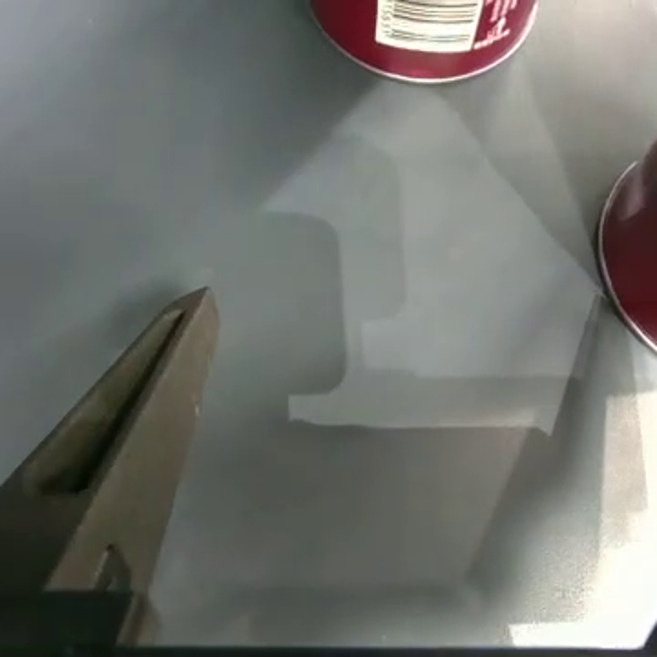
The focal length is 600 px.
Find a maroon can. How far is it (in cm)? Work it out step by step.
Pixel: (418, 39)
Edge pixels: (333, 41), (522, 41)
Apparent span = 522 - 333 = 189 px
Physical span: about 5.1 cm
Depth = focal length * physical span / apparent span = 600 * 5.1 / 189 = 16.2 cm
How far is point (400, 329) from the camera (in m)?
0.148
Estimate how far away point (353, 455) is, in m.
0.139
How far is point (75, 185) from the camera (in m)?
0.153
